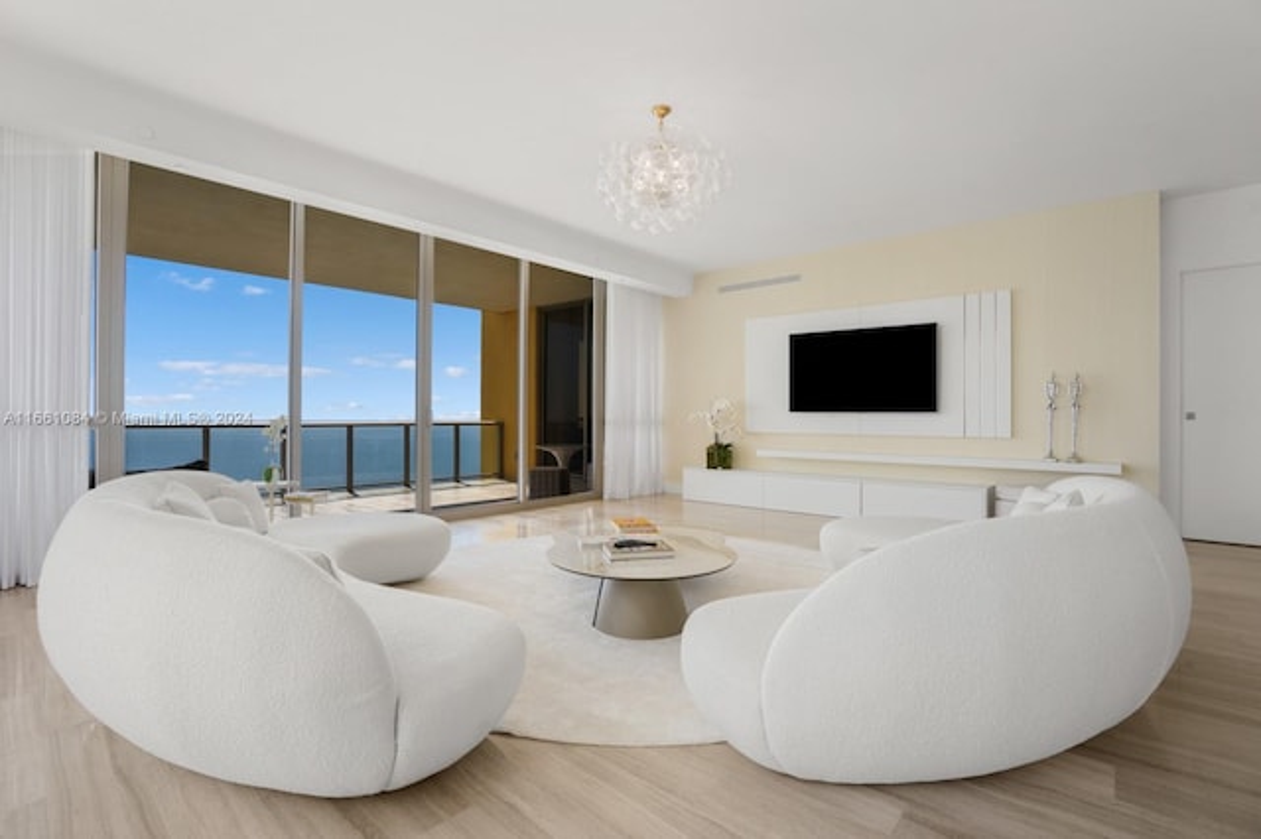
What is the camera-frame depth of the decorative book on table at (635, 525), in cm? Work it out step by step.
Opposite edges: (613, 526), (656, 525)
Real size across the view ~ 22.2 cm
Apparent size = sqrt((656 - 613)**2 + (526 - 525)**2) = 43 px
Focal length ~ 600 px
Distance from the camera = focal length * real size / apparent size = 600 * 22.2 / 43 = 309.8 cm
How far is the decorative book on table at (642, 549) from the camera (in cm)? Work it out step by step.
Opposite edges: (603, 552), (672, 547)
Real size across the view ~ 32.6 cm
Apparent size = sqrt((672 - 603)**2 + (552 - 547)**2) = 69 px
Distance from the camera = focal length * real size / apparent size = 600 * 32.6 / 69 = 283.5 cm
